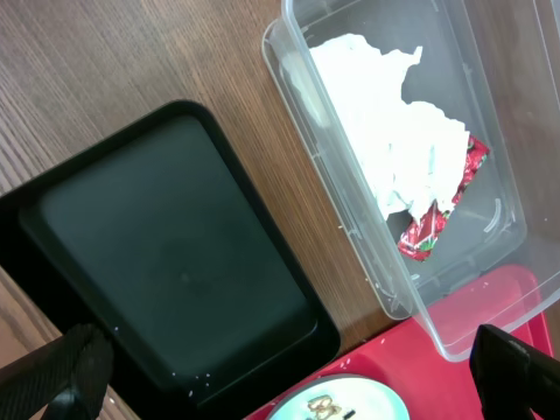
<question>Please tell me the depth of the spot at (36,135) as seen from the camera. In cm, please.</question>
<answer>~30.3 cm.</answer>
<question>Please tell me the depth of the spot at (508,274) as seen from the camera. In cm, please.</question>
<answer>~41.2 cm.</answer>
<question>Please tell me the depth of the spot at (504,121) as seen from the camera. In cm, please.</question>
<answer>~37.4 cm.</answer>
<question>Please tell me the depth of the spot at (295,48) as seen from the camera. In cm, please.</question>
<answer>~25.1 cm.</answer>
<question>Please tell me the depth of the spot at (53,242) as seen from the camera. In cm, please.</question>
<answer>~31.9 cm.</answer>
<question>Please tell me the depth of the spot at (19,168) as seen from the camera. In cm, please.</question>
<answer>~30.5 cm.</answer>
